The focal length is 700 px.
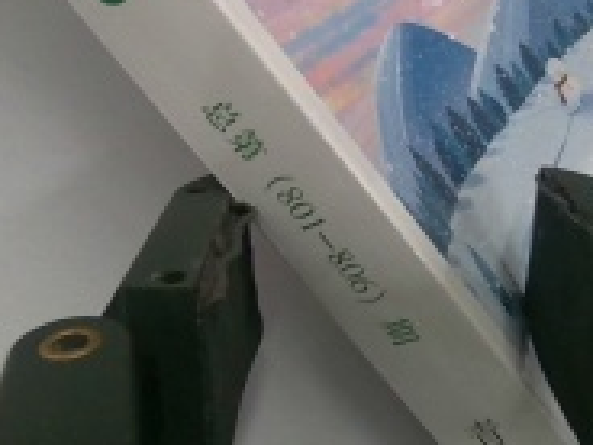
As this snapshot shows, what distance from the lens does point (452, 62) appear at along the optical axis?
0.412 feet

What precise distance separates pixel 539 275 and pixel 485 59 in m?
0.050

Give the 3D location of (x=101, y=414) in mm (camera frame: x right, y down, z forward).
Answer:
(-17, 17, 63)

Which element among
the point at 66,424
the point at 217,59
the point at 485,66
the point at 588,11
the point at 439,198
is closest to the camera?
the point at 66,424

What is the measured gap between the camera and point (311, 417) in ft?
0.430

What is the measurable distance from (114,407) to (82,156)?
0.248 ft

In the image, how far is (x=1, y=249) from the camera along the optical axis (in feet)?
0.390

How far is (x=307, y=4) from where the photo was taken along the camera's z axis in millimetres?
111

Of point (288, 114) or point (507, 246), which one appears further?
point (507, 246)

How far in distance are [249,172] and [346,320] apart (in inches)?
1.01

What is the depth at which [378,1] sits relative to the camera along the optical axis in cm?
12.0

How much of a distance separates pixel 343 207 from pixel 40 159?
0.063 m

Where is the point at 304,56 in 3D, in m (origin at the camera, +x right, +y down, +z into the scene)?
(0.001, -0.025, 0.107)

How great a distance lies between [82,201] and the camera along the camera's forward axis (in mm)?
126

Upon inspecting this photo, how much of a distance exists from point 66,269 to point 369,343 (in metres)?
0.054

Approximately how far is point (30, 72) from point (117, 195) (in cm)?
2.9

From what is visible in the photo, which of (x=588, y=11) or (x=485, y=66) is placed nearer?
(x=485, y=66)

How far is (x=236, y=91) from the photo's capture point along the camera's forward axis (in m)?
0.090

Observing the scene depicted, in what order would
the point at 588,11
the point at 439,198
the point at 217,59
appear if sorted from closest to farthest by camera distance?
the point at 217,59 → the point at 439,198 → the point at 588,11

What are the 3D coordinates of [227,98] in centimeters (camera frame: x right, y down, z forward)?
(-0.9, -1.6, 9.1)

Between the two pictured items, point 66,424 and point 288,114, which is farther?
point 288,114

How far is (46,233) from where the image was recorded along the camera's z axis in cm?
12.2

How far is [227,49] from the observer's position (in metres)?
0.088
